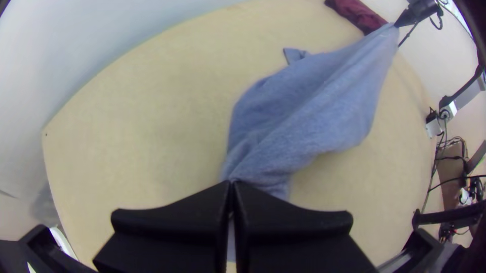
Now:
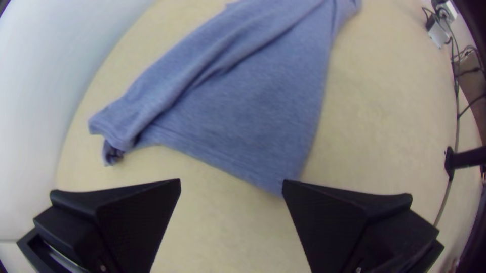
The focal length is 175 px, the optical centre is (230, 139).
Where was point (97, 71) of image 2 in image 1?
[146, 40]
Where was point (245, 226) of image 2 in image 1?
hidden
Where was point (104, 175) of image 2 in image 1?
[132, 157]
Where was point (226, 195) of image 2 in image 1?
hidden
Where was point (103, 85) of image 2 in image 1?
[156, 59]
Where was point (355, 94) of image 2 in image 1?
[370, 158]
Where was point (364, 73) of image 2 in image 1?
[379, 145]
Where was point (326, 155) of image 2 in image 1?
[348, 194]
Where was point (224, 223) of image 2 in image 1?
hidden
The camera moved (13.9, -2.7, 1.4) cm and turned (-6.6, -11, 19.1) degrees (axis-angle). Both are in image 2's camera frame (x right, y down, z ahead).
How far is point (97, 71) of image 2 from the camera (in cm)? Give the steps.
Same point in image 1: (146, 40)
Lens distortion: too large to triangulate
Estimated depth ≈ 33.4 cm
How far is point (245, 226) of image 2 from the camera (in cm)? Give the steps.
Same point in image 1: hidden, so can't triangulate
Estimated depth ≈ 18.5 cm
